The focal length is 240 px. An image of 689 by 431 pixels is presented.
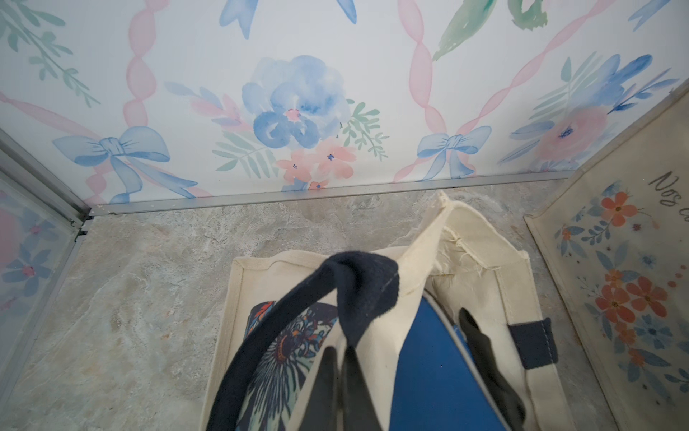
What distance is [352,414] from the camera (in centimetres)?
6.2

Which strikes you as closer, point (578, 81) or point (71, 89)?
point (71, 89)

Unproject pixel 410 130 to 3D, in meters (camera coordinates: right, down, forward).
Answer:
(0.125, -0.147, 0.422)

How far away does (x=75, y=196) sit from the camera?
15.88 inches

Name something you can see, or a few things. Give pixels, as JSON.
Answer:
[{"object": "navy handle", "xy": [358, 290]}]

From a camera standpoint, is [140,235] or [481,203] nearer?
[140,235]

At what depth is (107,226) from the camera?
15.24 inches

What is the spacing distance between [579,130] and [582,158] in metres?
0.112

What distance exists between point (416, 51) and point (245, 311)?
1.336ft

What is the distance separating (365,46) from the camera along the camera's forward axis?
1.021ft

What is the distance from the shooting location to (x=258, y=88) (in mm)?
328

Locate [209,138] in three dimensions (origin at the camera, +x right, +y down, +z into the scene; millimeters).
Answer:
(-199, -117, 369)

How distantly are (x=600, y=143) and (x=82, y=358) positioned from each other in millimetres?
970

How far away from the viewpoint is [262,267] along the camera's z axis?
0.367 meters

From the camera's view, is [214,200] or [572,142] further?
[572,142]

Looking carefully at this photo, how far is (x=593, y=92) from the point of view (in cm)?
42.7

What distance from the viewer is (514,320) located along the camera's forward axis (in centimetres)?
21.7

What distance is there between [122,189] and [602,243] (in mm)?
742
